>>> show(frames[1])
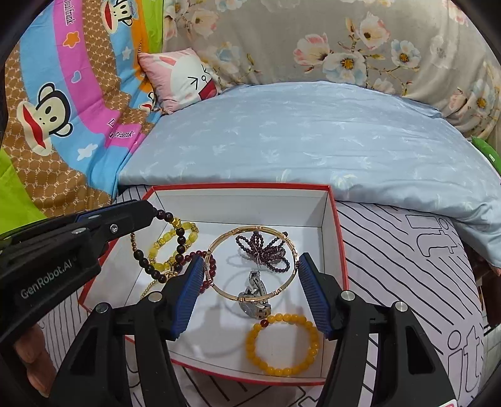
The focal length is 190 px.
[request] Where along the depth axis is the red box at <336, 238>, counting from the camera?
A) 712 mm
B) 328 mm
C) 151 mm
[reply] C
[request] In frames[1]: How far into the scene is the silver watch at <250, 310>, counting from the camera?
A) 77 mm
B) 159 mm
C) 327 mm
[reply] B
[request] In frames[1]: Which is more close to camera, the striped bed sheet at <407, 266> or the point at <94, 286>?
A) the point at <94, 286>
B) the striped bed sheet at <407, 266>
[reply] A
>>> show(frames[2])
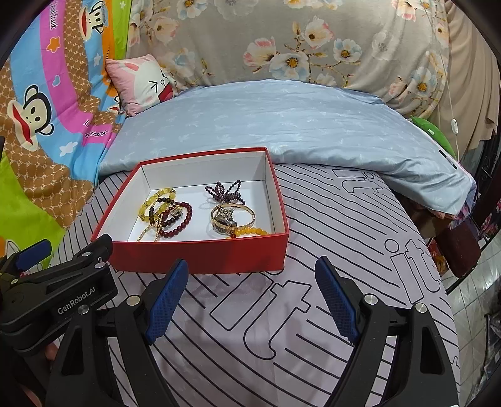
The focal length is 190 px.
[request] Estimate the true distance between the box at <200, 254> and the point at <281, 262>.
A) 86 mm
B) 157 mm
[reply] A
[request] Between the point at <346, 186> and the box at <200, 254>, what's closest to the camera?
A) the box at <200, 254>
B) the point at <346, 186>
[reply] A
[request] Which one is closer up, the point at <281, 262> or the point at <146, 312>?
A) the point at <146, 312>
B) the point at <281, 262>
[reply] A
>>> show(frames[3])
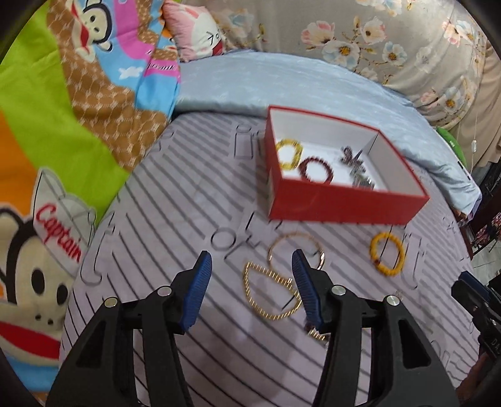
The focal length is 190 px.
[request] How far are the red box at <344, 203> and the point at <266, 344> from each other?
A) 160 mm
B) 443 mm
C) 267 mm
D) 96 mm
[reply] A
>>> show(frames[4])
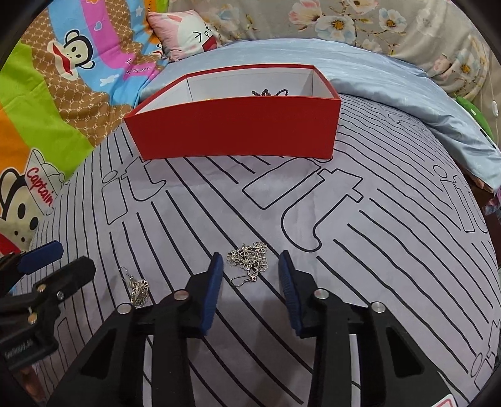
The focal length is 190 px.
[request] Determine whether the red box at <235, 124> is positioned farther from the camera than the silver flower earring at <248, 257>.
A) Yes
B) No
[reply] A
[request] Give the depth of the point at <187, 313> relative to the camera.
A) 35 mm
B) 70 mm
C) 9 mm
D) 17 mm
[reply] B
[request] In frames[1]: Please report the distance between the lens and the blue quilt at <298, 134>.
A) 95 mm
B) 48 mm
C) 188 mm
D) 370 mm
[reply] D
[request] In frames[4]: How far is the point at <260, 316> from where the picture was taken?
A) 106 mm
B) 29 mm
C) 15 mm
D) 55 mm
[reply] A
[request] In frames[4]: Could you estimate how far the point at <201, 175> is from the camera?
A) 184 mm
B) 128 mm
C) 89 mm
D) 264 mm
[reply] A
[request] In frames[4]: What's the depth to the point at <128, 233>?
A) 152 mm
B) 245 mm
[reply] A
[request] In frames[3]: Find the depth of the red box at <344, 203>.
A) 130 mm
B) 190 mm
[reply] B
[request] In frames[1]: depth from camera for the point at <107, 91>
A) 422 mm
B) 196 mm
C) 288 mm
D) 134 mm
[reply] A
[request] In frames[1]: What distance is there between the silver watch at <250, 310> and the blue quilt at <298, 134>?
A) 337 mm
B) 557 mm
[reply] A
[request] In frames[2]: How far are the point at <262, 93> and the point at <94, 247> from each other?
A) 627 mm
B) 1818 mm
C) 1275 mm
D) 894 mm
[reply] D
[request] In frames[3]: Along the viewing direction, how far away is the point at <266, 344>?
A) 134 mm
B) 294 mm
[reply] A
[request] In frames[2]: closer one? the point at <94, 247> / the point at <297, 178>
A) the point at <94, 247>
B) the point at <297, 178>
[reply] A
